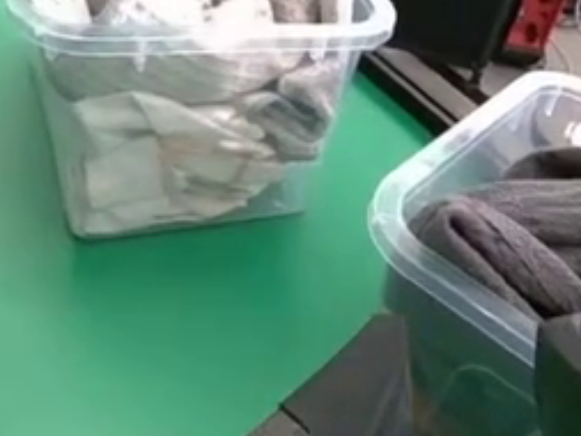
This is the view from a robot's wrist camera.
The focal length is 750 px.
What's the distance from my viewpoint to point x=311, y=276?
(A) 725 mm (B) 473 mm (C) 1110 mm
(B)

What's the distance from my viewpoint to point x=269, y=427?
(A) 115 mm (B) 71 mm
(B)

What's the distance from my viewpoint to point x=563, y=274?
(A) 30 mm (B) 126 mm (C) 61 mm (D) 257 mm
(D)

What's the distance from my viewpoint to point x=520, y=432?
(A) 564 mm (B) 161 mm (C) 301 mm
(C)

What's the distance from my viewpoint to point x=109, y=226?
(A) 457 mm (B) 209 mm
(A)

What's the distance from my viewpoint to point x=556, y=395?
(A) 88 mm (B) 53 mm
(A)

